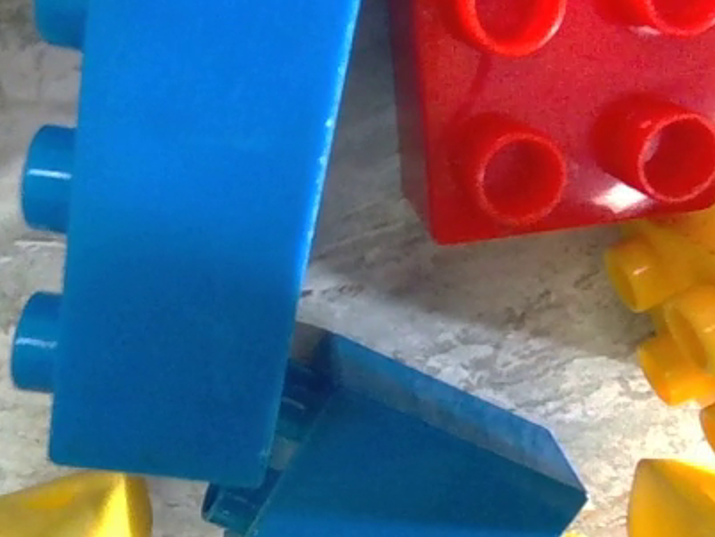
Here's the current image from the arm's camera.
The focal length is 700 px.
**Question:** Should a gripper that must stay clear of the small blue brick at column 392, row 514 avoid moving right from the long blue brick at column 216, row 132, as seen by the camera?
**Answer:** yes

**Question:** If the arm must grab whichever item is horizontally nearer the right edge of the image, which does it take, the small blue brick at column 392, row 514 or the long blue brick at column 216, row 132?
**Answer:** the small blue brick

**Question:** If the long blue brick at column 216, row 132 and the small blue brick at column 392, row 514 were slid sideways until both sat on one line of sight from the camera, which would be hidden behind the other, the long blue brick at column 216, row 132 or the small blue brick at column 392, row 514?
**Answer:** the small blue brick

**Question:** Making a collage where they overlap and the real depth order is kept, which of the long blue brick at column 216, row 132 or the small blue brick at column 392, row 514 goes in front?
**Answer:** the long blue brick

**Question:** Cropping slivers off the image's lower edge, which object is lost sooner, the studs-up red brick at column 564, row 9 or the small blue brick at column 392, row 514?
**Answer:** the small blue brick

